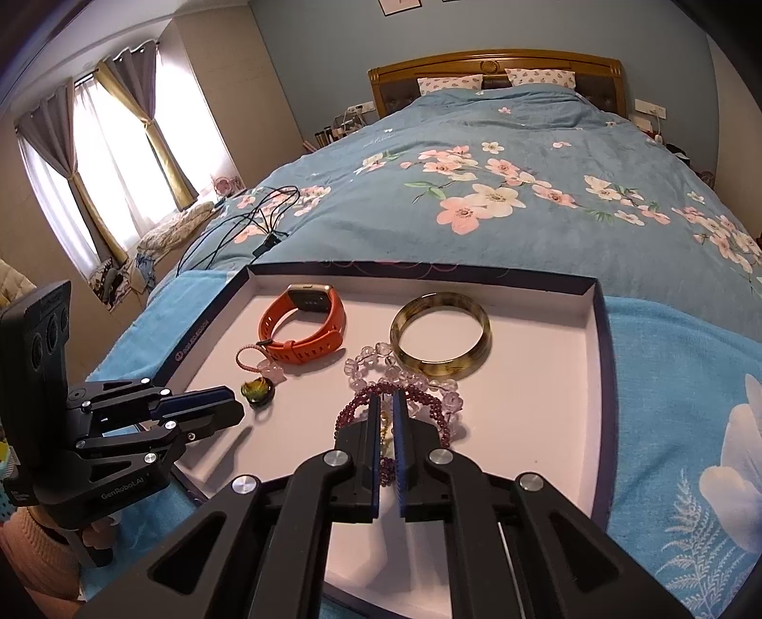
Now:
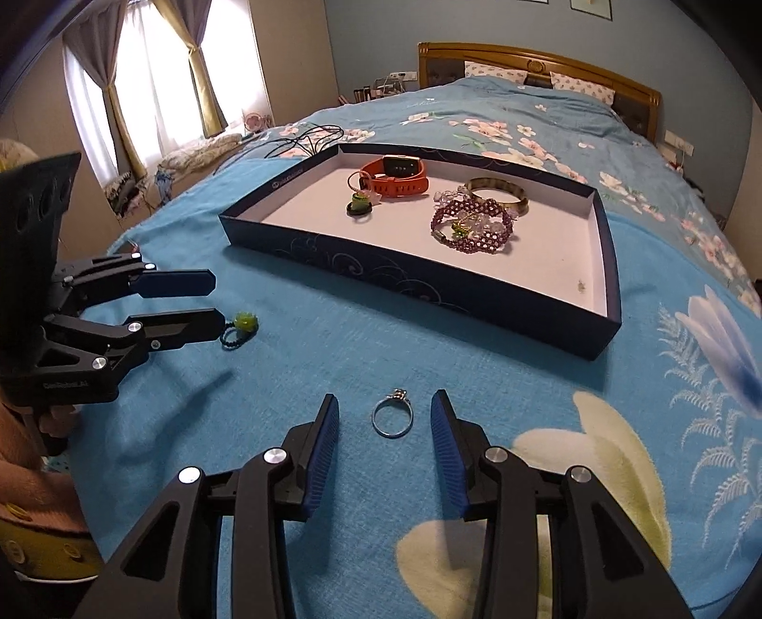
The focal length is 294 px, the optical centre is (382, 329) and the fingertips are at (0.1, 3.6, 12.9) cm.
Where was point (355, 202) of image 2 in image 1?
[248, 392]
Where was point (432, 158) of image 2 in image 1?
[351, 274]
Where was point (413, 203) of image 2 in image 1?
[325, 371]
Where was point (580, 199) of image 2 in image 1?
[572, 298]
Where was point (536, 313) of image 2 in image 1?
out of view
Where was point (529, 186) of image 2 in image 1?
[492, 295]
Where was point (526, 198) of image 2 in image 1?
[488, 320]
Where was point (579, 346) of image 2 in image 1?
out of view
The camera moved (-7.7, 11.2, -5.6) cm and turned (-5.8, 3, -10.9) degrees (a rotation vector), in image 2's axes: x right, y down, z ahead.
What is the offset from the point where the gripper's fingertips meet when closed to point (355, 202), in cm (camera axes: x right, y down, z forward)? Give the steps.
Match in image 1: (248, 392)
Lens distortion: too large to triangulate
Depth by eye ≈ 23.0 cm
Right of the camera ≈ -2.3 cm
Down from the camera ≈ -10.8 cm
From the fingertips = (right, down, depth) - fingertips = (-2.3, -10.8, 23.0) - (0.1, 3.6, 12.9) = (-2.4, -14.4, 10.1) cm
Would closing now pinch that exact spot? no
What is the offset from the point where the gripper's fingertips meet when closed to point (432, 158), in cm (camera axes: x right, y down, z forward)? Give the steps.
Match in image 1: (351, 274)
Lens distortion: too large to triangulate
Depth by eye ≈ 26.9 cm
Right of the camera ≈ 5.2 cm
Down from the camera ≈ -18.2 cm
From the fingertips = (right, down, depth) - fingertips = (5.2, -18.2, 26.9) - (0.1, 3.6, 12.9) = (5.1, -21.8, 14.0) cm
Would closing now pinch that exact spot? no
